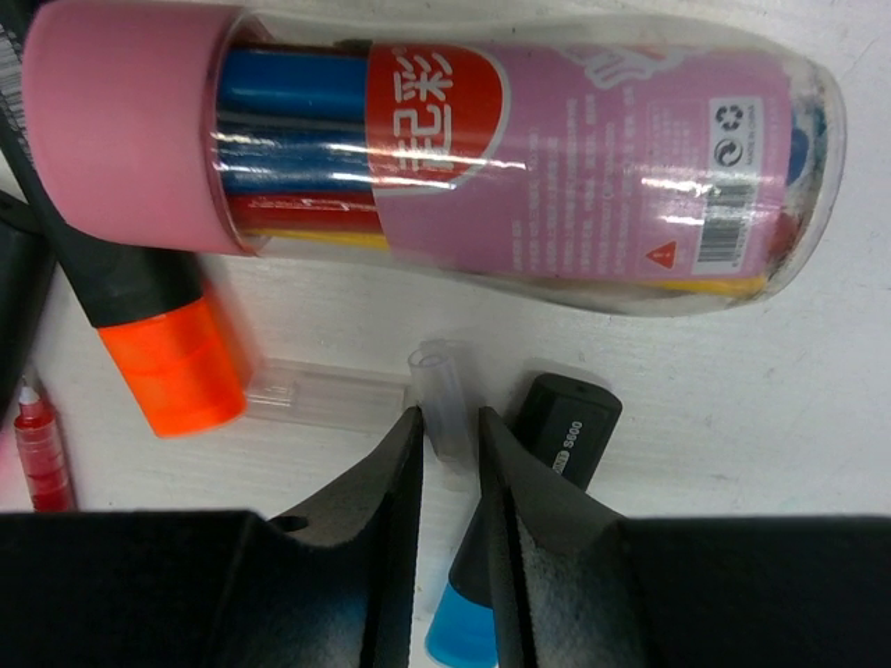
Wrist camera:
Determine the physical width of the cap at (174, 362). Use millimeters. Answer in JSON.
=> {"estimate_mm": 25}
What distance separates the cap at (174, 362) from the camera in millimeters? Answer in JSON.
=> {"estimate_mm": 128}
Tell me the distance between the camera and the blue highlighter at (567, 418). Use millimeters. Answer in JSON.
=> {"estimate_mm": 137}
